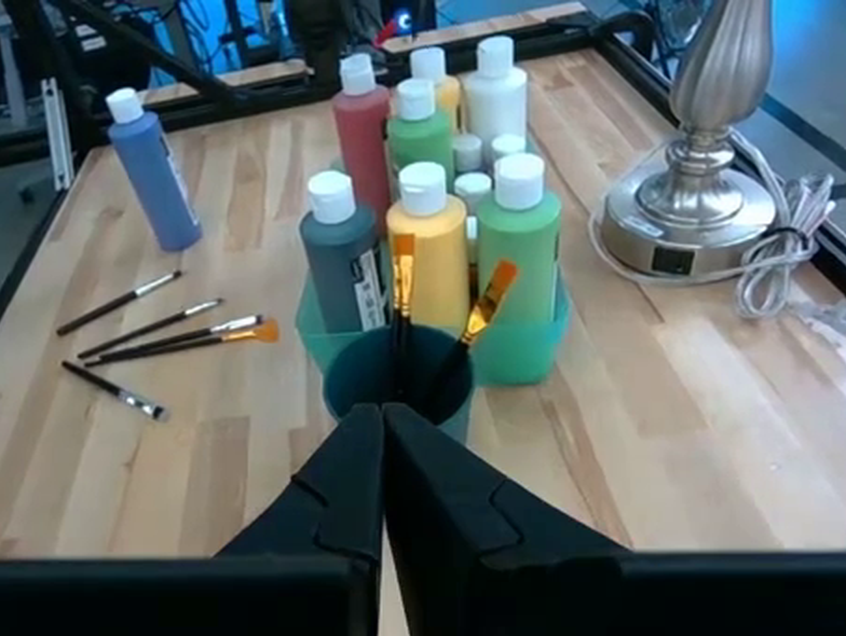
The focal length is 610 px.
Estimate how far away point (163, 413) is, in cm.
48.2
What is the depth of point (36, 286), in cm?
65.0
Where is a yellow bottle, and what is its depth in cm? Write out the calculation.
Position in the image: (425, 58)
Opposite edges: (421, 49), (460, 127)
Size in pixels = sqrt((460 - 421)^2 + (127 - 49)^2) = 87 px
Actual size ≈ 7.3 cm
Distance = focal length * actual size / size in pixels = 610 * 7.3 / 87 = 51.2 cm
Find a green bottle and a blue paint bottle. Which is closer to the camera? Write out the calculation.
Green bottle: at (422, 127), depth ≈ 44.7 cm
Blue paint bottle: at (136, 131), depth ≈ 55.6 cm
Comparison: 44.7 < 55.6
Closer: green bottle
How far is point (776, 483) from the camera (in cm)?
35.1
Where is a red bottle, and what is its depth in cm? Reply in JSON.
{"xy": [364, 99], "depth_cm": 50.1}
